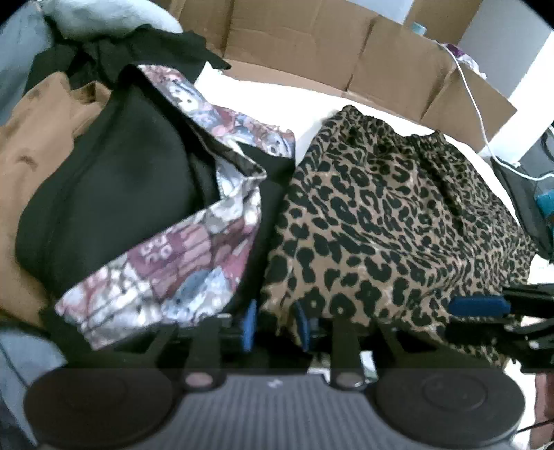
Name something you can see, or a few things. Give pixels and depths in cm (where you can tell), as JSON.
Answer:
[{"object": "leopard-print skirt", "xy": [398, 222], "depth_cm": 28.0}, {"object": "brown garment", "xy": [31, 152]}]

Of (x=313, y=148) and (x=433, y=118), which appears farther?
(x=433, y=118)

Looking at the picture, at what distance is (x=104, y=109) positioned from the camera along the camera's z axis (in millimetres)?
164

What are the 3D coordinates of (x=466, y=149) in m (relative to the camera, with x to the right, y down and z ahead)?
(0.495, -0.240, 0.486)

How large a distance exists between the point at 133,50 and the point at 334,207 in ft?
1.042

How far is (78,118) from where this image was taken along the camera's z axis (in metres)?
0.163

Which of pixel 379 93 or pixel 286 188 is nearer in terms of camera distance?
pixel 286 188

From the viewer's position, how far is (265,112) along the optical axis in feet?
1.142

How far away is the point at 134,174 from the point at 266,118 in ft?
0.855

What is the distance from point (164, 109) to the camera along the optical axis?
0.525 ft

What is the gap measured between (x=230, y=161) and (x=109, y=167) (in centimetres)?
8.4

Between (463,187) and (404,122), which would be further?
(404,122)

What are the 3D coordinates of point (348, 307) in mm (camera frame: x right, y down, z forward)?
(57, 51, 189)

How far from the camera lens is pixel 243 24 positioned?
400mm

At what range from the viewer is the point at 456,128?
19.71 inches

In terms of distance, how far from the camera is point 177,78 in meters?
0.183

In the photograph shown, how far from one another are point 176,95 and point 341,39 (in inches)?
17.72

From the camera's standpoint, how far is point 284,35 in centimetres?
41.7
